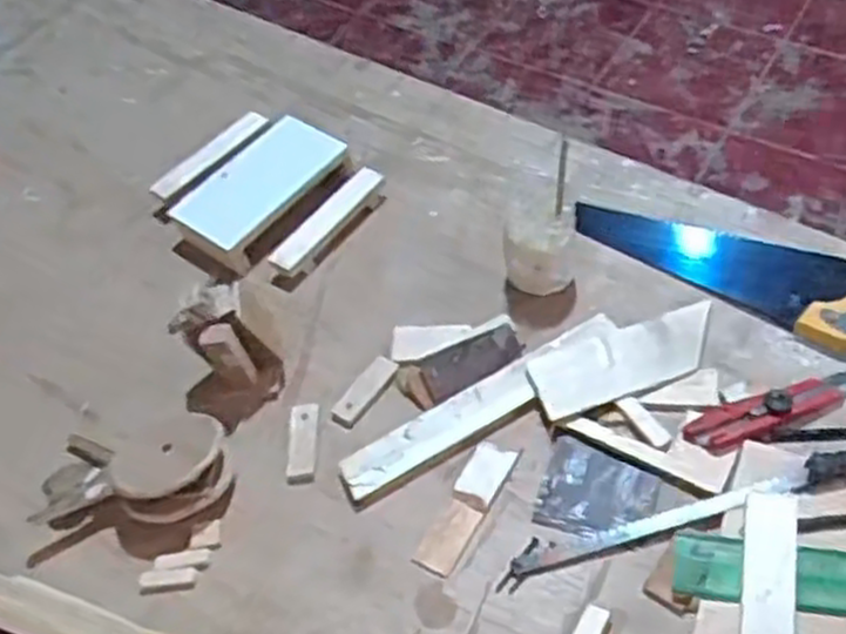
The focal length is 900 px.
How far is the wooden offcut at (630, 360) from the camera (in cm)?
76.2
